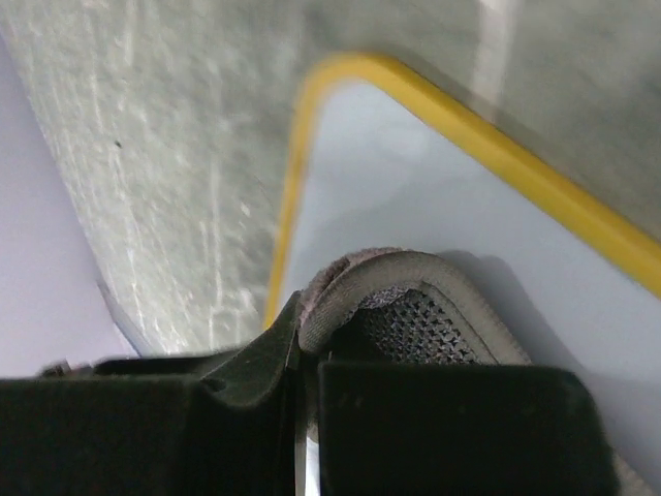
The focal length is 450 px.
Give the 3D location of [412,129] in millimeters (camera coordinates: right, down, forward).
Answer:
(19, -27, 103)

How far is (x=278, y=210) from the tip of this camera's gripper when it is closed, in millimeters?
40

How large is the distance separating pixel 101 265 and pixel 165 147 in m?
0.379

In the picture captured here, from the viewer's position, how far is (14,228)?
1.702 ft

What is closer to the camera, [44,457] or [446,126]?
[44,457]

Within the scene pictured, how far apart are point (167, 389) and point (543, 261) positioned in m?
0.080

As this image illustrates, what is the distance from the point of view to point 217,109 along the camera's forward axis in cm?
16.9

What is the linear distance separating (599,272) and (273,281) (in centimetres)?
13.8

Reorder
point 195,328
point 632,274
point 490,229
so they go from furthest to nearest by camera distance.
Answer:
point 195,328
point 490,229
point 632,274

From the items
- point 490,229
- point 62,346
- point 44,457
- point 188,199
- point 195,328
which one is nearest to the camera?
point 44,457

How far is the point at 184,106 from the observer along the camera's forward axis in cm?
19.0

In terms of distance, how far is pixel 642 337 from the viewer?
0.081 metres

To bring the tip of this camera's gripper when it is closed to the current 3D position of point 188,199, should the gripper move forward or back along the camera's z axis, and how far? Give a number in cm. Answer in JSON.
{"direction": "forward", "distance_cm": 8.3}

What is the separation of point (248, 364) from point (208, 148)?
128 millimetres

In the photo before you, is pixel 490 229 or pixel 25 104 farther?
pixel 25 104

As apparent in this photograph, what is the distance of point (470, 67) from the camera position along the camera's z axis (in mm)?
87

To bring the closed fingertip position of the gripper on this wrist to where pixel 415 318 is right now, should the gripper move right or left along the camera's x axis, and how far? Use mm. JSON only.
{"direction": "right", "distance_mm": 22}

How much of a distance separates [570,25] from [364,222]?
7.3 centimetres

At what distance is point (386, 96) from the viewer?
10.5cm

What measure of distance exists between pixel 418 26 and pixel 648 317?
7.1 centimetres

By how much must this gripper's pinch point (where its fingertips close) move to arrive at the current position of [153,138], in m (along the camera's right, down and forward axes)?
(-0.090, -0.075, 0.084)

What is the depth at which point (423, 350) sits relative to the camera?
103mm

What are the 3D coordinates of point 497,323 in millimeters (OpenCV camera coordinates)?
(37, 17, 97)

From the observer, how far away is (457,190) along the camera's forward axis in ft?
0.331

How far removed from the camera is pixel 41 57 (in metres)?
0.334

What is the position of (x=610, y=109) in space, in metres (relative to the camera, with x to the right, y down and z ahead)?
(0.046, -0.023, 0.072)

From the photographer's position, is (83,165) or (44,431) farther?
(83,165)
